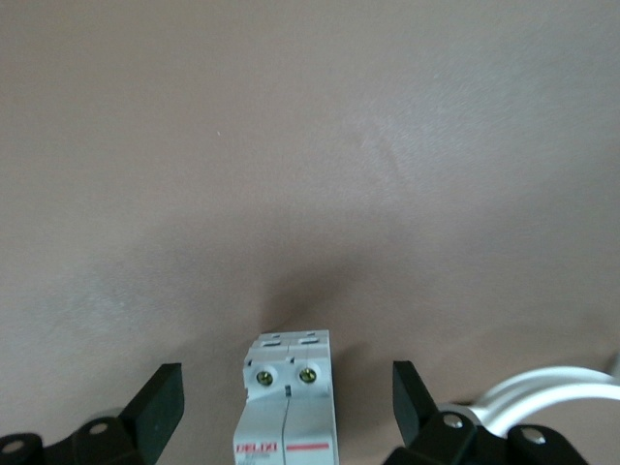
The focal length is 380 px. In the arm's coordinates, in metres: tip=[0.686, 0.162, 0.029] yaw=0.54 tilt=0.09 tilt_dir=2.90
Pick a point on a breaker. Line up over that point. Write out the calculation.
Breaker: pixel (289, 397)
Where the gripper would land: (287, 370)
Error right in the picture ≈ 0.002 m
Error up in the picture ≈ -0.008 m
Picture right, in the arm's axes = (cos(yaw), sin(yaw)) = (cos(0.54), sin(0.54)) = (0.858, 0.514)
Picture up, in the arm's axes = (-sin(yaw), cos(yaw)) = (-0.514, 0.858)
Move = error right * picture right + error up * picture up = 0.002 * (0.858, 0.514) + (-0.008) * (-0.514, 0.858) = (0.006, -0.006) m
Goal = tip + move = (0.686, 0.162) + (0.006, -0.006) = (0.692, 0.156) m
Length of the move = sqrt(0.006^2 + (-0.006)^2) = 0.008 m
Lined up before the move (within 0.02 m)? 0.008 < 0.02, so yes
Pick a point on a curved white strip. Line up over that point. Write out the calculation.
Curved white strip: pixel (552, 392)
Where the gripper would land: (287, 370)
Error right in the picture ≈ 0.127 m
Error up in the picture ≈ -0.020 m
Picture right, in the arm's axes = (cos(yaw), sin(yaw)) = (cos(0.54), sin(0.54)) = (0.858, 0.514)
Picture up, in the arm's axes = (-sin(yaw), cos(yaw)) = (-0.514, 0.858)
Move = error right * picture right + error up * picture up = 0.127 * (0.858, 0.514) + (-0.020) * (-0.514, 0.858) = (0.119, 0.048) m
Goal = tip + move = (0.686, 0.162) + (0.119, 0.048) = (0.805, 0.210) m
Length of the move = sqrt(0.119^2 + 0.048^2) = 0.128 m
Lined up before the move (within 0.02 m)? 0.128 >= 0.02, so no
